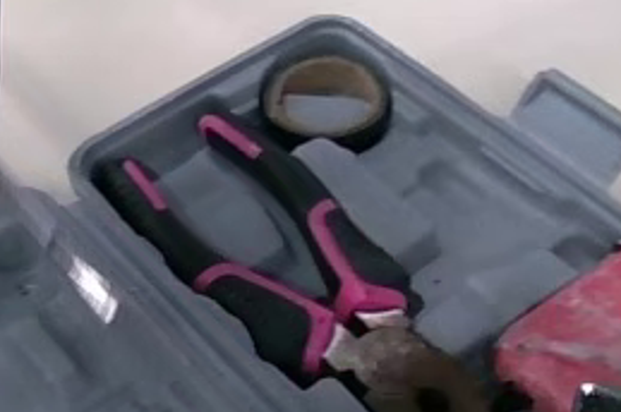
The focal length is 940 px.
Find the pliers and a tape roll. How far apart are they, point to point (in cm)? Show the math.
Pliers: at (356, 341), depth ≈ 25.9 cm
Tape roll: at (320, 97), depth ≈ 32.8 cm
Gap in the image plane ≈ 8.6 cm
Depth gap = 32.8 - 25.9 = 6.9 cm
Distance = sqrt(gap in the image plane^2 + depth gap^2) = sqrt(8.6^2 + 6.9^2) = 11.0 cm
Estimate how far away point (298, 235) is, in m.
0.288
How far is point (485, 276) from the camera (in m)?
0.269
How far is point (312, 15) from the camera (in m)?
0.366
